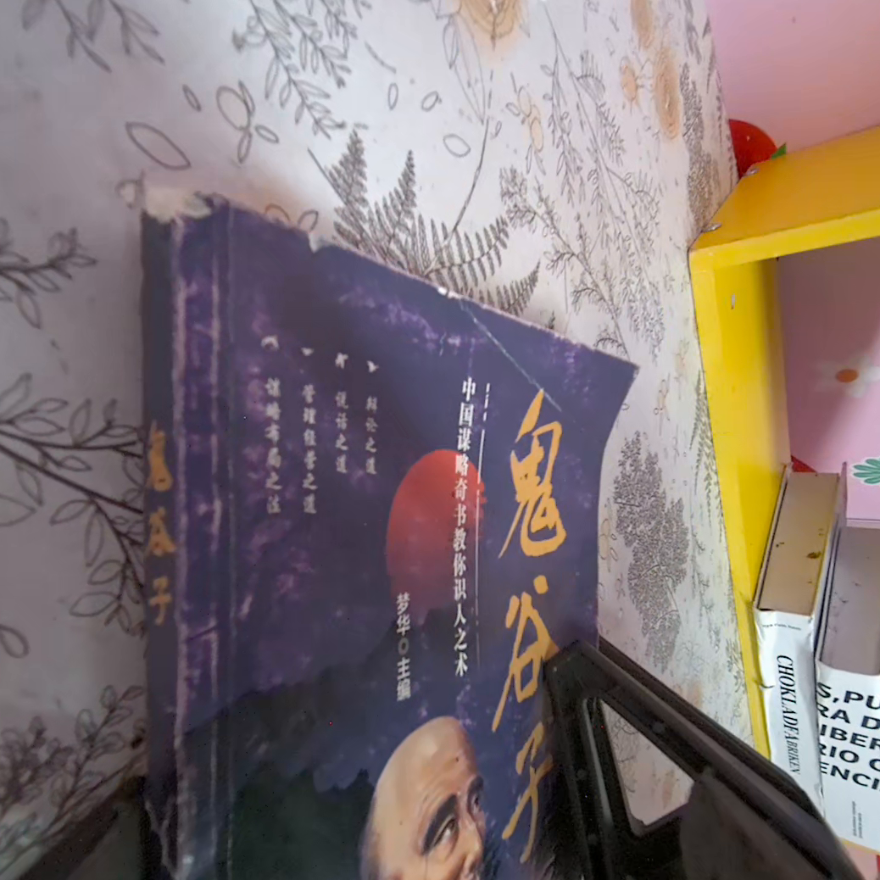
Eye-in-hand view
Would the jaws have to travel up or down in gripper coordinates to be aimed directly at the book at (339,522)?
Up.

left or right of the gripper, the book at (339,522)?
Left.

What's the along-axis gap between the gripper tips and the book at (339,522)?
3.2 cm.

